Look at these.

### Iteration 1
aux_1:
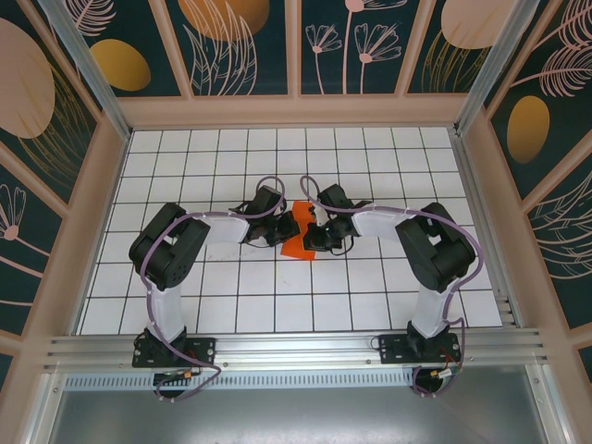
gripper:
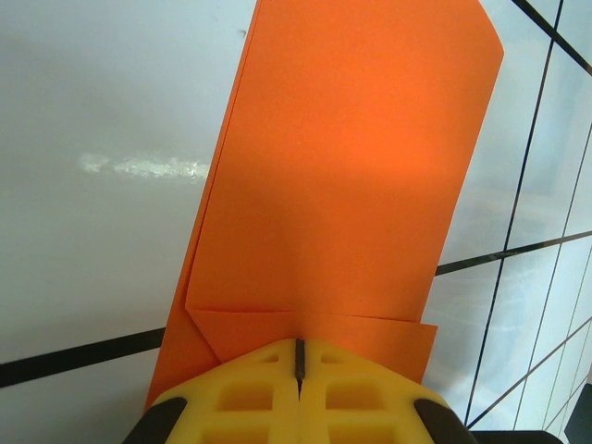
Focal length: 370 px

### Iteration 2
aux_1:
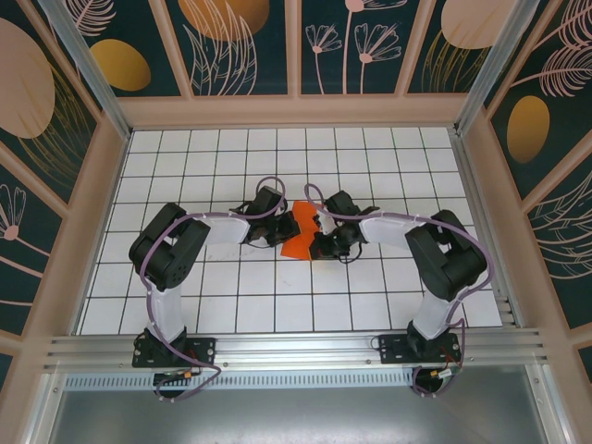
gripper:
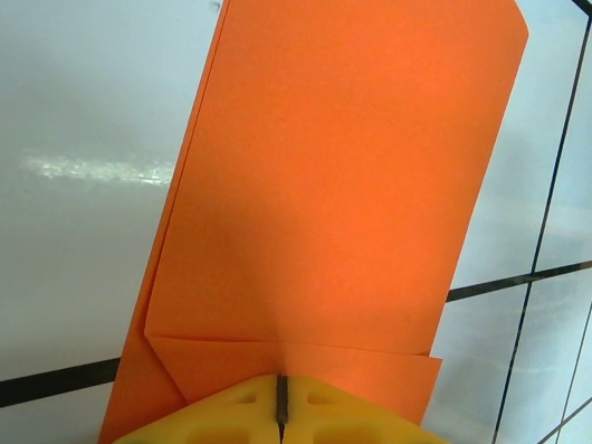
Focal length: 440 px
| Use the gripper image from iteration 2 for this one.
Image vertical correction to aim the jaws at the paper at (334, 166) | up |
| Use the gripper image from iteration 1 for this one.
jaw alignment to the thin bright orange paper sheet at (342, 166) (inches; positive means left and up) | -0.4, +1.8 |
